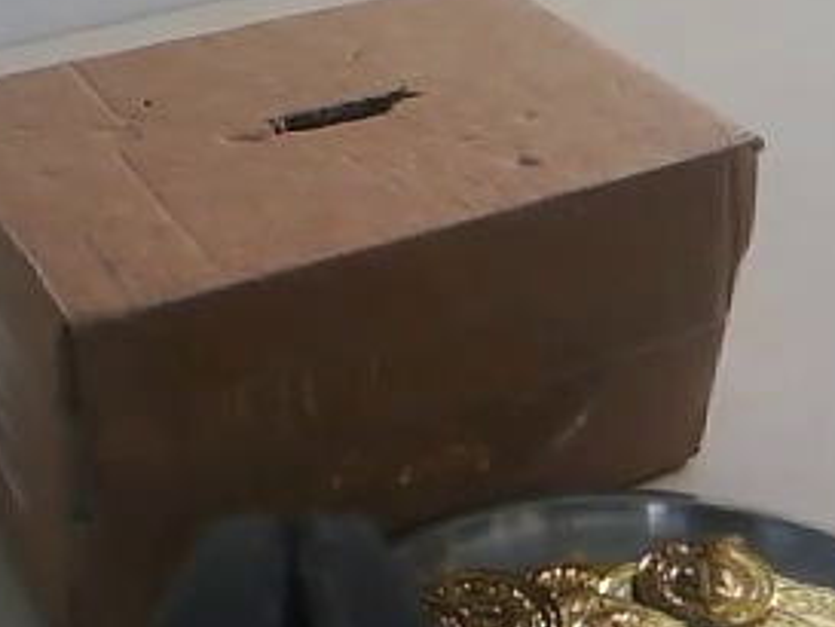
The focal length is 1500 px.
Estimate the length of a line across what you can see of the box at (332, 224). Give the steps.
Real size ≈ 15.3 cm
Edges: (263, 26), (434, 514)
Size in pixels = √((434 - 263)² + (514 - 26)²) = 517 px
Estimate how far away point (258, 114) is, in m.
0.41
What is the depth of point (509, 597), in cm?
37.9
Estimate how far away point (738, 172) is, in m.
0.39
